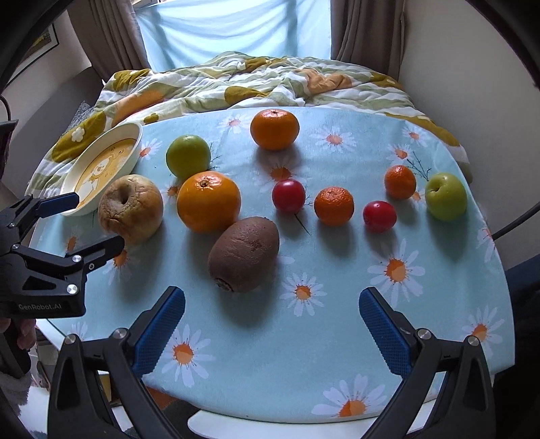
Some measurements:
I need to know which of the red cherry tomato and the mandarin is farther from the camera. Answer in a sentence.
Answer: Between the red cherry tomato and the mandarin, the greater distance from the camera belongs to the mandarin.
I need to know which of the small tangerine and the daisy-print tablecloth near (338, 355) is farther from the camera. Answer in a sentence.
Answer: Between the small tangerine and the daisy-print tablecloth, the greater distance from the camera belongs to the small tangerine.
What distance separates the large orange from the camera? Report lengths in inches. Answer in a sentence.
Answer: The z-distance from the camera to the large orange is 6.2 inches.
What width must the gripper clear to close on the red cherry tomato? Report lengths in inches. Answer in a sentence.
Answer: The true width of the red cherry tomato is 1.2 inches.
The small tangerine — how wide is it in reality? Report lengths in inches. Answer in a sentence.
Answer: The estimated width of the small tangerine is 1.4 inches.
Judging by the image, how wide do you think the kiwi is? Report lengths in inches. Answer in a sentence.
Answer: The real-world width of the kiwi is close to 1.8 inches.
